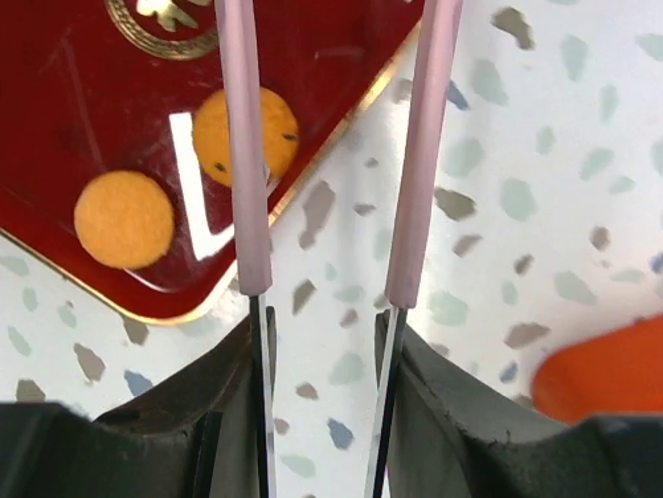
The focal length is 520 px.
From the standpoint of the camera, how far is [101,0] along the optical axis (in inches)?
7.89

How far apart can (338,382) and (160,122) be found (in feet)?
0.471

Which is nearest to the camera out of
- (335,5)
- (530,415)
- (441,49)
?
(530,415)

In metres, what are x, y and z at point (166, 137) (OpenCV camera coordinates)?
(-0.069, -0.046, 0.216)

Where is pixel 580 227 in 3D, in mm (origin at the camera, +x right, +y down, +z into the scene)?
(110, -10, 230)

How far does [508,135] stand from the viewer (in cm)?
21.8

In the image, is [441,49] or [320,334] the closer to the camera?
[441,49]

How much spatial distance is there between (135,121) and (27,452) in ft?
0.662

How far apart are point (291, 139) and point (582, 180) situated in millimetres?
126

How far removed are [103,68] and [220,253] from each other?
0.289 feet

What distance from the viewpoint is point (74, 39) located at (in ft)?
0.672

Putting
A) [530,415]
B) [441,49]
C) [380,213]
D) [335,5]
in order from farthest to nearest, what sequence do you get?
[380,213], [335,5], [441,49], [530,415]

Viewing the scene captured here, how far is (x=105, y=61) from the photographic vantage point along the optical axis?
20.7cm

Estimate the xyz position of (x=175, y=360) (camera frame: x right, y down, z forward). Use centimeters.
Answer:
(-7.6, 5.4, 25.1)

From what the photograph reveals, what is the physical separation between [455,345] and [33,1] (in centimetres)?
23.0

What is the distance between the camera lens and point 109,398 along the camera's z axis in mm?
257

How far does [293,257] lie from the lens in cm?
23.5

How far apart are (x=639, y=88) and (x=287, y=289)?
171 millimetres

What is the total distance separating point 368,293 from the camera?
0.786 feet

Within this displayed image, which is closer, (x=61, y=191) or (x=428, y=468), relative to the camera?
(x=428, y=468)

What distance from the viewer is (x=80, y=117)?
0.214 metres

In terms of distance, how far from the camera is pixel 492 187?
0.225 meters

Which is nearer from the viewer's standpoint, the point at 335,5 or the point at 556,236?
the point at 335,5
